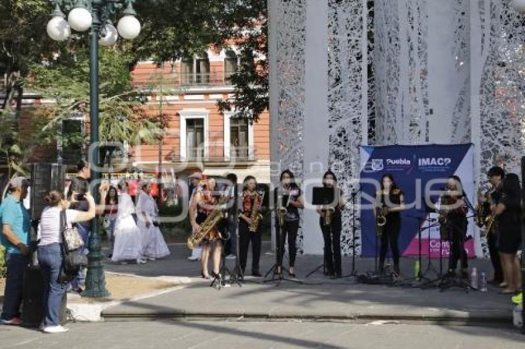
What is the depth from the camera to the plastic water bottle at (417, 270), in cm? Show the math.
Opposite edges: (417, 259), (417, 279)
Physical span parallel to the image plane ≈ 31.8 cm
Apparent span = 279 - 259 = 20 px
Focal length ≈ 740 px
Distance from the camera = focal length · physical span / apparent span = 740 · 31.8 / 20 = 1176.6 cm
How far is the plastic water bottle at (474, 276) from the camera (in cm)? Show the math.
Opposite edges: (474, 266), (474, 289)
Physical span parallel to the image plane ≈ 34.6 cm
Apparent span = 289 - 266 = 23 px
Distance from the camera = focal length · physical span / apparent span = 740 · 34.6 / 23 = 1113.2 cm
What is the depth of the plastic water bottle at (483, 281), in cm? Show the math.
Opposite edges: (483, 271), (483, 291)
Physical span parallel to the image plane ≈ 30.7 cm
Apparent span = 291 - 271 = 20 px
Distance from the camera = focal length · physical span / apparent span = 740 · 30.7 / 20 = 1135.9 cm
